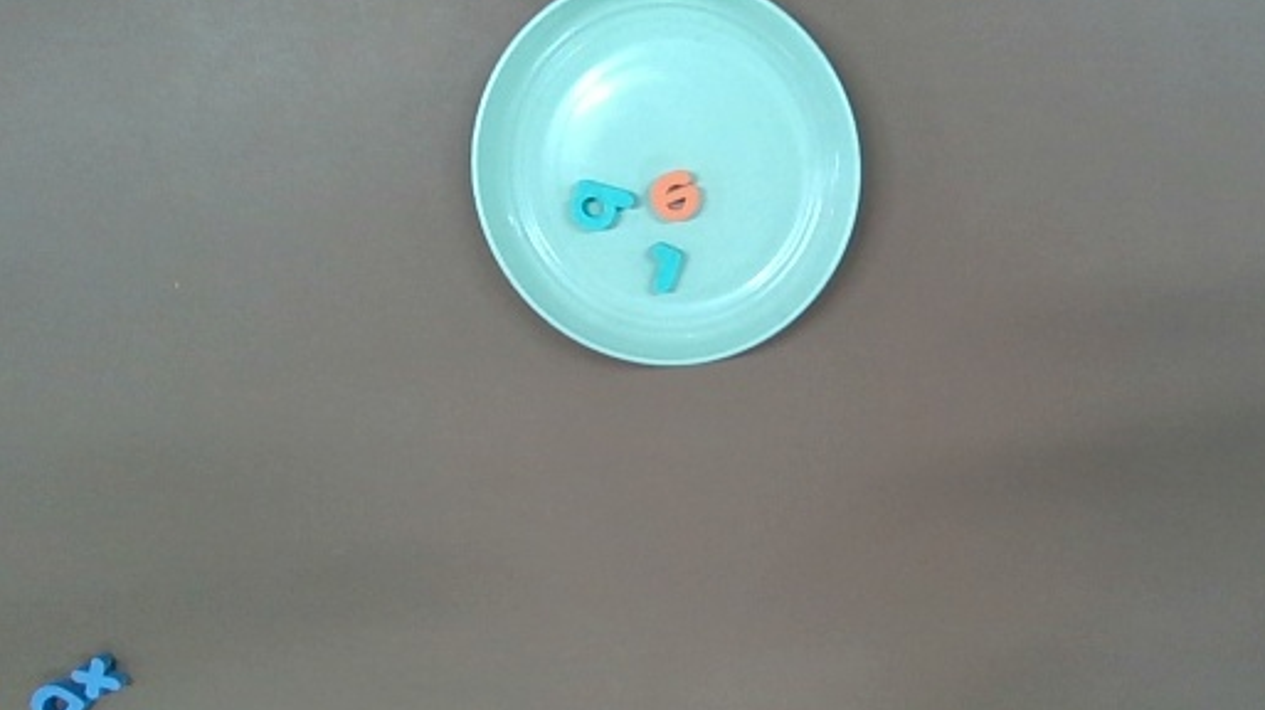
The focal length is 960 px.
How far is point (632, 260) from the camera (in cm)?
51.9
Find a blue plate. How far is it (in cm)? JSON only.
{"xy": [652, 75], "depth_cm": 49.4}
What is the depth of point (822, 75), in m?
0.476
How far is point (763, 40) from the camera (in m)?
0.481
